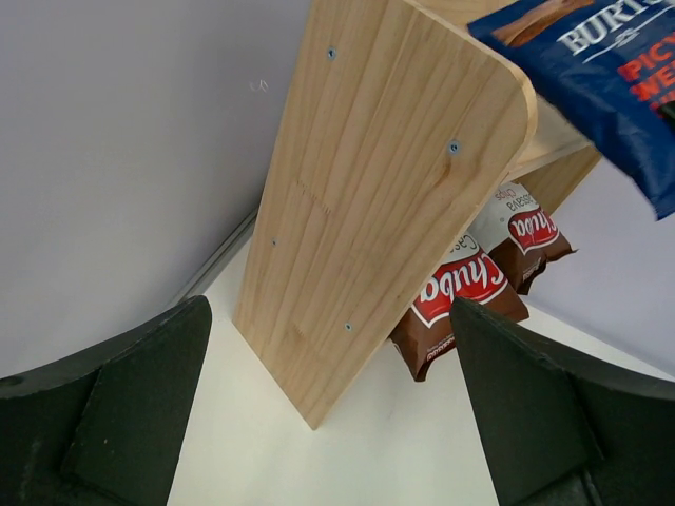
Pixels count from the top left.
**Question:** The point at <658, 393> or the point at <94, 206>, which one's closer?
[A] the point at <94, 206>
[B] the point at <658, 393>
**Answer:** [B]

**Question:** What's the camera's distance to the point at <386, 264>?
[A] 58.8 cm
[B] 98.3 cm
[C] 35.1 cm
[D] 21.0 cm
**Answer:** [C]

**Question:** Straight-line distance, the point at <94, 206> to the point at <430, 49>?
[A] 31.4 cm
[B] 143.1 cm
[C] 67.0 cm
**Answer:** [A]

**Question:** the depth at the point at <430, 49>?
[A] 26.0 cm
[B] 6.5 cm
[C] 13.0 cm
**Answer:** [A]

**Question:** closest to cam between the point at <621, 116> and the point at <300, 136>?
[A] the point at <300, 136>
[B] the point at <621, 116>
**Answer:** [B]

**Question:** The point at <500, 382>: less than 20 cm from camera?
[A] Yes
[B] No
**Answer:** [A]

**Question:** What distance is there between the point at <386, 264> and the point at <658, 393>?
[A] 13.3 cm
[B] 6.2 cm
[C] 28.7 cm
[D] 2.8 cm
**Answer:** [C]

